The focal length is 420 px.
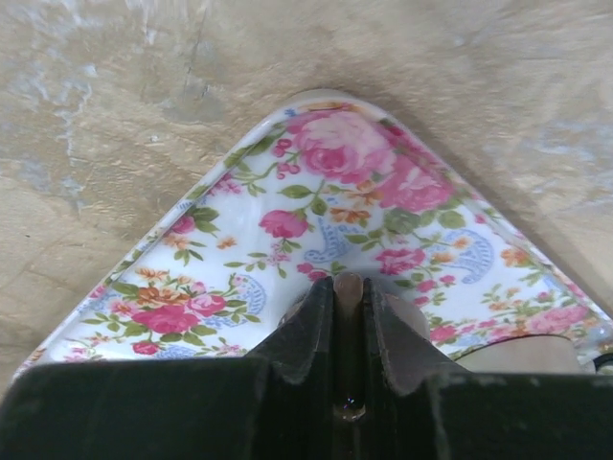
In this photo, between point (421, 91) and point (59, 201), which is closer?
point (421, 91)

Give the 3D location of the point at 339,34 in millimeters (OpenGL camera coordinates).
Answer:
(8, 46, -98)

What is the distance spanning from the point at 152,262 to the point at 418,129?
10.3cm

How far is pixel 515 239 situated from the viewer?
15.2 cm

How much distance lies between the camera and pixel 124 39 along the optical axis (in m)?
0.098

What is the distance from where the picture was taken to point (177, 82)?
4.20 inches

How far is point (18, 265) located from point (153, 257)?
4.8cm

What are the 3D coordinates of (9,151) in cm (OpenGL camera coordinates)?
(-7.9, 2.1, -12.1)

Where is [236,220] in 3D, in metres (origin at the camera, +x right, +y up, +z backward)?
(-0.023, 0.003, -0.141)

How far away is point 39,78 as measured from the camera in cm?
10.5

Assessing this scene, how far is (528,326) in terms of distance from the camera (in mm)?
218

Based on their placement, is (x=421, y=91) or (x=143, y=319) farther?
(x=143, y=319)

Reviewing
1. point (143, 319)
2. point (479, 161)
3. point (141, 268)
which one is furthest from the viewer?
point (143, 319)

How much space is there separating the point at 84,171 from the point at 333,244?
81mm

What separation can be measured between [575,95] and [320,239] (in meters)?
0.092

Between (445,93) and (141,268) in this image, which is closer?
(445,93)

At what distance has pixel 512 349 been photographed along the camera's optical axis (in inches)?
9.03

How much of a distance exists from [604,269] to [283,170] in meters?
0.165

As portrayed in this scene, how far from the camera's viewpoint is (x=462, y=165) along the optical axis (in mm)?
130

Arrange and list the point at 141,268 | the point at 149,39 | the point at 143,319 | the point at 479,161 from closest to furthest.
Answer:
the point at 149,39 < the point at 479,161 < the point at 141,268 < the point at 143,319

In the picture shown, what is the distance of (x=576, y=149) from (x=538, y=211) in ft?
0.098

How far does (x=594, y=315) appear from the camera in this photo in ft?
0.699

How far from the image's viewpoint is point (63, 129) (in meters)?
0.116
